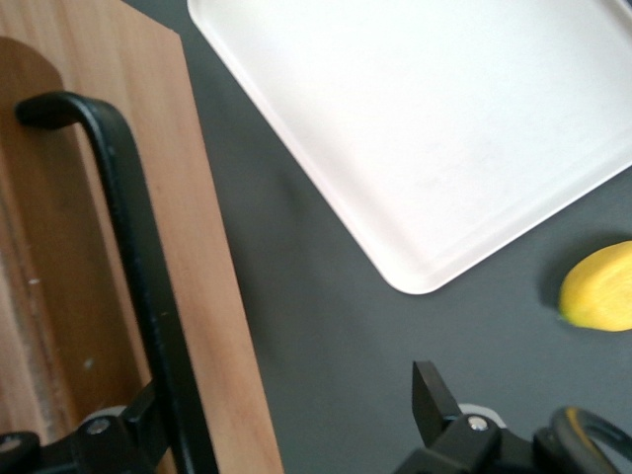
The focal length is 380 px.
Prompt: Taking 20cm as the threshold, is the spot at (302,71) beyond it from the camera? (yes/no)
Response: Yes.

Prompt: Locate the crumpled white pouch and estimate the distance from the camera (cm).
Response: This image doesn't seem to have a crumpled white pouch in it.

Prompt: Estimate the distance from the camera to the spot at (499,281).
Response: The photo places the spot at (499,281) at a depth of 33.6cm.

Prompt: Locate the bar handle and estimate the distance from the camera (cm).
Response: (129,257), 11.0cm

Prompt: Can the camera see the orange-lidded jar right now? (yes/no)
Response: No.

